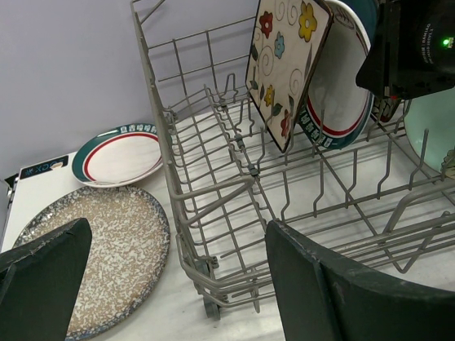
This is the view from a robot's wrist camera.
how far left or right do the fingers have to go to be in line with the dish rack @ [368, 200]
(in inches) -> right: 10.3 inches
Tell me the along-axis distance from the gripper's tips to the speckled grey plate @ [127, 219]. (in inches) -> 8.6 inches
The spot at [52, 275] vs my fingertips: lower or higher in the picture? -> lower
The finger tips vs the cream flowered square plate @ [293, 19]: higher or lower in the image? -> lower
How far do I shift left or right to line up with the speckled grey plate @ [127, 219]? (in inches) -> left: 3.8 inches
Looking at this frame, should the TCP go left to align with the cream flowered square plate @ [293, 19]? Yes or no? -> no
